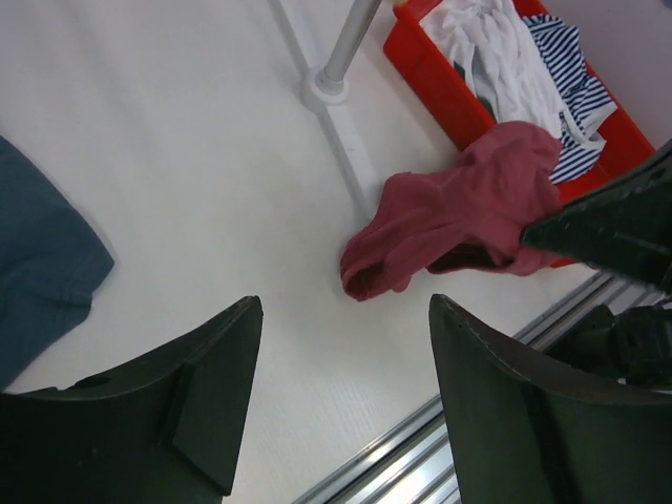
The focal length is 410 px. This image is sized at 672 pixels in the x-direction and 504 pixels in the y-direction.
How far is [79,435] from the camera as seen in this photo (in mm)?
52

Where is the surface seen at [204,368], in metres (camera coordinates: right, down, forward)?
(-0.031, 0.026, 0.092)

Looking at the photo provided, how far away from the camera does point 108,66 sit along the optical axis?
423mm

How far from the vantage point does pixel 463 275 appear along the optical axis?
52.3 centimetres

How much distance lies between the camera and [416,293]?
0.486m

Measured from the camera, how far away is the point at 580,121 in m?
0.641

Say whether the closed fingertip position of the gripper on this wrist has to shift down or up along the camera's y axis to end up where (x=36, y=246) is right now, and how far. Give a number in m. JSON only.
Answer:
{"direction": "up", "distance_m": 0.024}

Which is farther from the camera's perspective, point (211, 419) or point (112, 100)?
point (112, 100)

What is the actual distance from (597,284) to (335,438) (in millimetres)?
472

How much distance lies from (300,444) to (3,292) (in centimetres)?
28.1

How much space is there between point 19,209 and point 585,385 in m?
0.403

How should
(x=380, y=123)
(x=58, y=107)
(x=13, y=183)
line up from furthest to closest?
1. (x=380, y=123)
2. (x=58, y=107)
3. (x=13, y=183)

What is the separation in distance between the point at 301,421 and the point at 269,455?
1.62 inches

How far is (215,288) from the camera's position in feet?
1.309

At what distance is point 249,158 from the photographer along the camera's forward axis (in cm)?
45.5

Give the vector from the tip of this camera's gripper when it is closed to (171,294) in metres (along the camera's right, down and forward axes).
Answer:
(-0.159, 0.020, 0.232)

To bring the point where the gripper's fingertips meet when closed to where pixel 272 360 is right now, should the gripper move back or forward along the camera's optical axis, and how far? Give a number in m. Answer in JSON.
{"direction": "forward", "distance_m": 0.250}

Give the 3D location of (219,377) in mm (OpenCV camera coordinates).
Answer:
(-31, 32, 104)

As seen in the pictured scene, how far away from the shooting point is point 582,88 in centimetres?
64.0

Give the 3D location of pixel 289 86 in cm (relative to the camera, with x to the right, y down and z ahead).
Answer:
(-6.5, -20.6, 50.6)

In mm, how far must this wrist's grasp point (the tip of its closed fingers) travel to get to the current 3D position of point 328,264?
305

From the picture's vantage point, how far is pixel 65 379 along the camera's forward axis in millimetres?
330

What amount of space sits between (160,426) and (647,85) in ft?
2.674

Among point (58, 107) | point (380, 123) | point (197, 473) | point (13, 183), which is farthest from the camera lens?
point (380, 123)

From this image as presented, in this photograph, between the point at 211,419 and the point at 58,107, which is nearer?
the point at 211,419

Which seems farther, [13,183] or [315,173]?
[315,173]

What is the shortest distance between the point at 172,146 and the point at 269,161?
0.102 metres
